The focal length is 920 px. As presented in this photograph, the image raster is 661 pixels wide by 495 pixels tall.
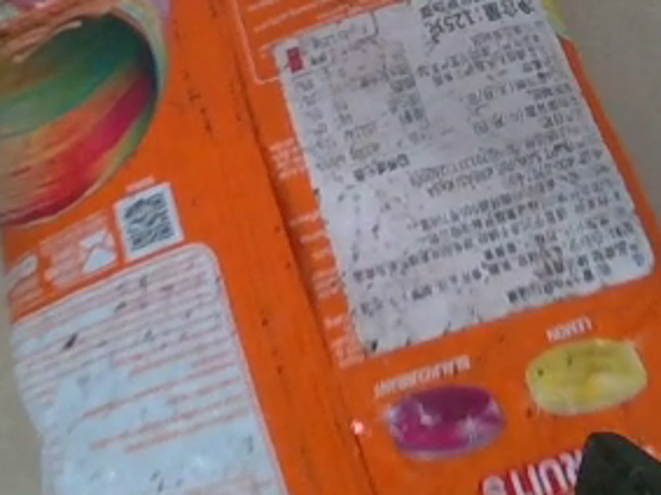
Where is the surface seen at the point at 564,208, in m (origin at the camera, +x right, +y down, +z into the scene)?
(0.038, -0.007, 0.155)

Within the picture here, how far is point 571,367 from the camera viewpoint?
0.15 metres

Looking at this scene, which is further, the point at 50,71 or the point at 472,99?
the point at 50,71

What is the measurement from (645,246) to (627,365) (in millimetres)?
19

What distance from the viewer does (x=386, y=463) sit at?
15.3 cm

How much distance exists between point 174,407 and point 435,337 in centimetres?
4.7

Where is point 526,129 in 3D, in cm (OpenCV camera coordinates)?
(3.3, -2.0, 15.8)

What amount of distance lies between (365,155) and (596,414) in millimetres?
56

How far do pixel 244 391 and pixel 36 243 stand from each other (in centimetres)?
5.5

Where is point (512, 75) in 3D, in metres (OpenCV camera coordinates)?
(0.031, -0.030, 0.160)

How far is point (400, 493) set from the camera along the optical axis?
0.15m

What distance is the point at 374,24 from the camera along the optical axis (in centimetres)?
16.6

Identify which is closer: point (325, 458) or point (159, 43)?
point (325, 458)

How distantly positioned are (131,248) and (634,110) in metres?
0.10

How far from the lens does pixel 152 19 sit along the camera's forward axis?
18.0cm

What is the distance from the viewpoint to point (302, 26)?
0.555 ft

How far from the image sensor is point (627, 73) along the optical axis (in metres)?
0.18

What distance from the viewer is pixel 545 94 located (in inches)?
6.24

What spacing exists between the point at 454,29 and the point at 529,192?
3.2 cm

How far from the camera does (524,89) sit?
0.16 m

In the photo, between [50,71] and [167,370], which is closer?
[167,370]
